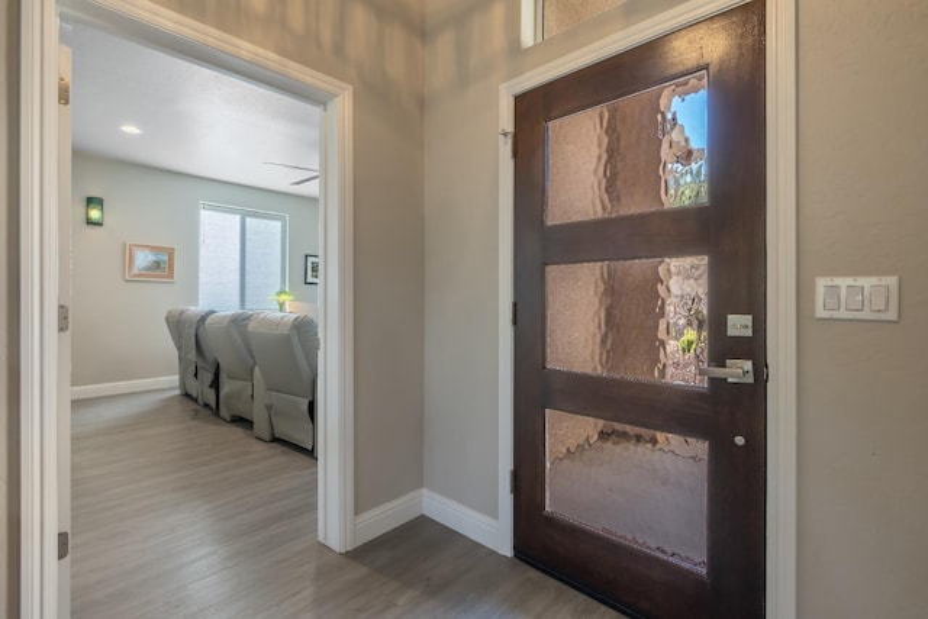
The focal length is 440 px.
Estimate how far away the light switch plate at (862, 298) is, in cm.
119.8
